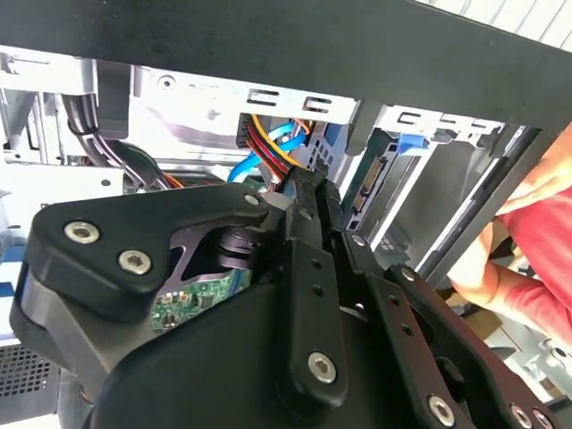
Question: what is distance of the surface at [81, 197] to the camera
Answer: 134 mm

Question: In the actual world, the surface at [78, 322] is how far from the surface at [311, 34]?
Answer: 103 mm

Question: Is the surface at [50, 62] farther from the camera than the surface at [374, 137], or is it the other way around?
Answer: The surface at [374, 137]

